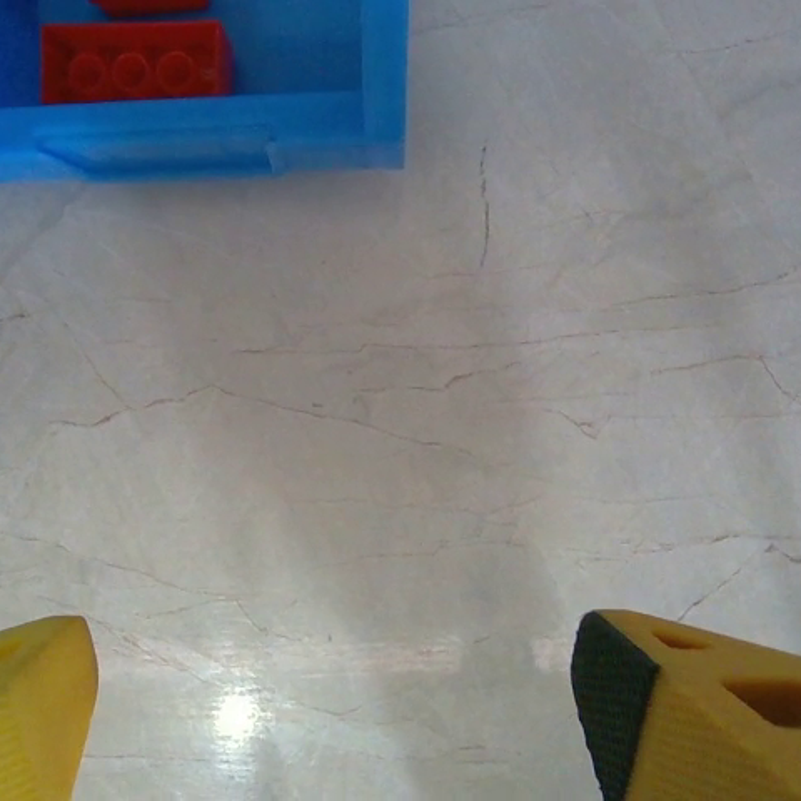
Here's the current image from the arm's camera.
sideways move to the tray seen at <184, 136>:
Left: 4 centimetres
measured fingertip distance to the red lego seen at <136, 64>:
21 centimetres
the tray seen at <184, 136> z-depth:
20 centimetres
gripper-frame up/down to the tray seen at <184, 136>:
Up: 6 centimetres
